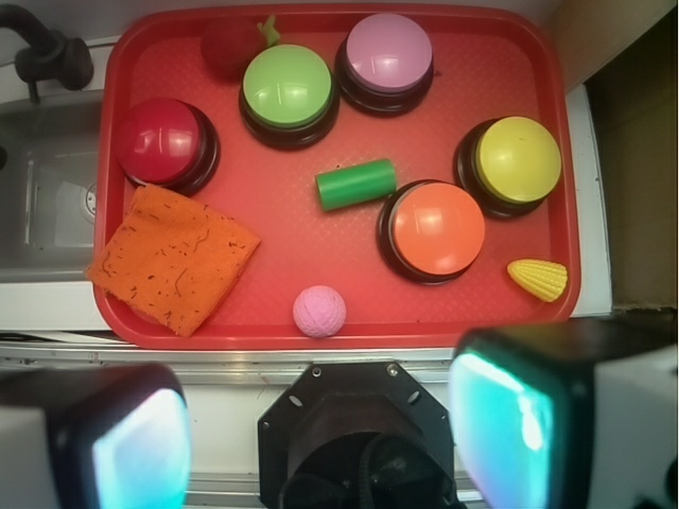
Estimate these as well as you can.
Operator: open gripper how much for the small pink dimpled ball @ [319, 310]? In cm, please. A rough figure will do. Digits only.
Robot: 4
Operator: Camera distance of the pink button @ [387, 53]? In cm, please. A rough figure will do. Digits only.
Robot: 27
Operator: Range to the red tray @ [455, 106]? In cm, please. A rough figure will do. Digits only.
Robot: 30
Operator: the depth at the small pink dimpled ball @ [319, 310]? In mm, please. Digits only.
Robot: 252
